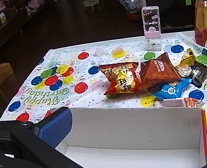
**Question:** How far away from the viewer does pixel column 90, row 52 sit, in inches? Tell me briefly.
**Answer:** Measured from the camera, pixel column 90, row 52 is 31.2 inches away.

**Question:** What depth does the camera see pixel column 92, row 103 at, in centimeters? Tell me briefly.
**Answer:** Pixel column 92, row 103 is at a depth of 57.2 centimeters.

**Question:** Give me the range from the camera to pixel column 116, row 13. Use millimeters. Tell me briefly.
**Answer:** Measured from the camera, pixel column 116, row 13 is 3100 millimeters away.

